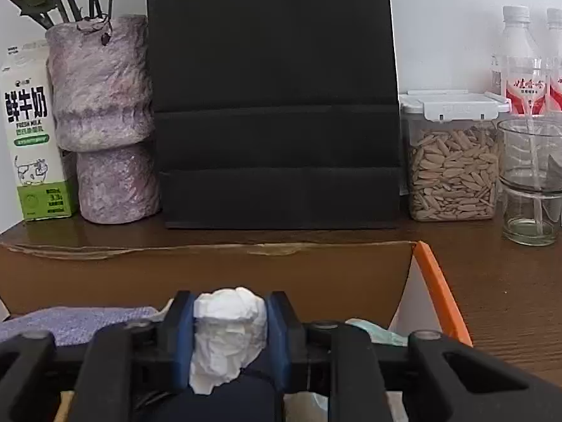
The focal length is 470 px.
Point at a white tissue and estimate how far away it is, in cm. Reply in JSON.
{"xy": [228, 315], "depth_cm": 13.5}
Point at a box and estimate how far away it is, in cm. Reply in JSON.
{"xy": [45, 172], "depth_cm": 57.5}
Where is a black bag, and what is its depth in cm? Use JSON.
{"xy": [270, 18], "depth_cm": 43.9}
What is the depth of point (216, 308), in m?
0.136
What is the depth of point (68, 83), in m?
0.495
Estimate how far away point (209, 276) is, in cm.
29.2
